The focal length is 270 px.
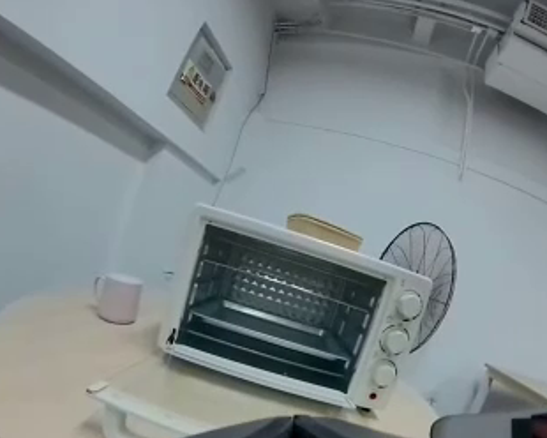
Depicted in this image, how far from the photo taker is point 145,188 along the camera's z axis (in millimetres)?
1528

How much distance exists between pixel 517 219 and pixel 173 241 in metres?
2.626

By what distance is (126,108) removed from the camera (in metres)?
1.219

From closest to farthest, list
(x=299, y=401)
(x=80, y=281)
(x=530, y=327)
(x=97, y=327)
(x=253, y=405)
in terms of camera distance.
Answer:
(x=253, y=405)
(x=299, y=401)
(x=97, y=327)
(x=80, y=281)
(x=530, y=327)

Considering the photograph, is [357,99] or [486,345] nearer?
[486,345]

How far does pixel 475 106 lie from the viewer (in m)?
1.953

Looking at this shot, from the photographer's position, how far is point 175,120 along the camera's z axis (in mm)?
1551

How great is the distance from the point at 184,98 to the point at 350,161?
4.086 ft

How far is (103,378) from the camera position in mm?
283

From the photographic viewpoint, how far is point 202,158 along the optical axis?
188.4cm

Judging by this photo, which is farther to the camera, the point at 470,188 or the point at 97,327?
the point at 470,188

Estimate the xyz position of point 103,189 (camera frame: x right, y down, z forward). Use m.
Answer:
(-0.867, -0.184, 1.282)

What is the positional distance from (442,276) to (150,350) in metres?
1.461

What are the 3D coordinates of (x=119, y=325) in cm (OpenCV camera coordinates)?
(-32.4, 20.5, 47.7)

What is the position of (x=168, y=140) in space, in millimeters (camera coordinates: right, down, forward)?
(-603, -473, 1540)

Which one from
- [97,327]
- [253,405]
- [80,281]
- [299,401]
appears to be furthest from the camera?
[80,281]

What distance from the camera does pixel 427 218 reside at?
1.829 meters

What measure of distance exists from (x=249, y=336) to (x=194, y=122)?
1.602m

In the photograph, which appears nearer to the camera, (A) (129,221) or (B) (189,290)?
(B) (189,290)

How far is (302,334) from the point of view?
0.576 meters

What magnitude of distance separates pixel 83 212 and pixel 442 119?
254.2 cm

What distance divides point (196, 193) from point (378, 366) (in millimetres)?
1861

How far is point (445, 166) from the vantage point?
6.212 ft
